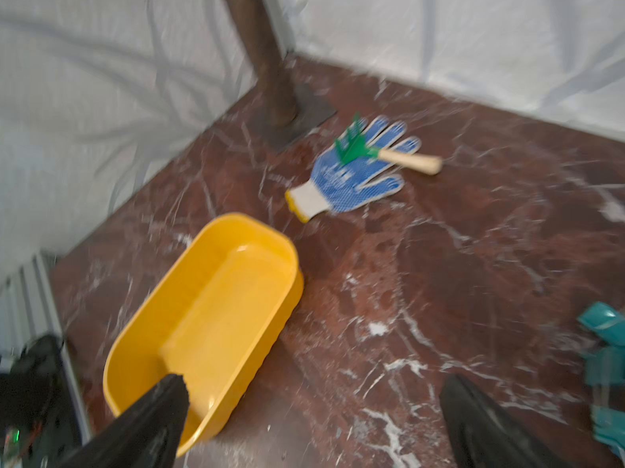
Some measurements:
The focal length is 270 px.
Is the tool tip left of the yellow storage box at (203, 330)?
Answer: No
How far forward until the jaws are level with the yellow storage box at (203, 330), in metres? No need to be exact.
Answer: 0.22
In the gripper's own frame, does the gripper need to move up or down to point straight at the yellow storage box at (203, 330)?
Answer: down
